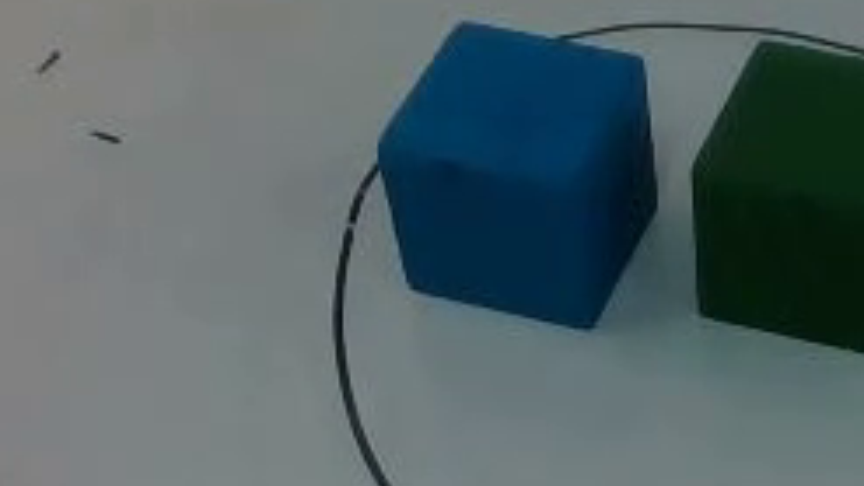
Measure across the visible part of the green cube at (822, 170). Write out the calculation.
True size ≈ 6.6 cm
Opposite edges: (788, 332), (847, 59)
Size in the image = √((847 - 788)² + (332 - 59)²) = 279 px
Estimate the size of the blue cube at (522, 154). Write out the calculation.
True size ≈ 6.7 cm
Opposite edges: (487, 307), (549, 38)
Size in the image = √((549 - 487)² + (307 - 38)²) = 276 px
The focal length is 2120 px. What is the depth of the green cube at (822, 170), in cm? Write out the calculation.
Distance from the camera = focal length × true size / size in the image = 2120 × 6.6 / 279 = 50.2 cm
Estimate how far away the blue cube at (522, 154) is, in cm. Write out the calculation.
Distance from the camera = focal length × true size / size in the image = 2120 × 6.7 / 276 = 51.5 cm
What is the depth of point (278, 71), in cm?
59.4
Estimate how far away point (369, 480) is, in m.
0.493
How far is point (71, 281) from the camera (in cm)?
54.1
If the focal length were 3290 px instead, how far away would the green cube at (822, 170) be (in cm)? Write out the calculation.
Distance from the camera = focal length × true size / size in the image = 3290 × 6.6 / 279 = 77.8 cm
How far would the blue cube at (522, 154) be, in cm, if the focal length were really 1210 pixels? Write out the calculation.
Distance from the camera = focal length × true size / size in the image = 1210 × 6.7 / 276 = 29.4 cm
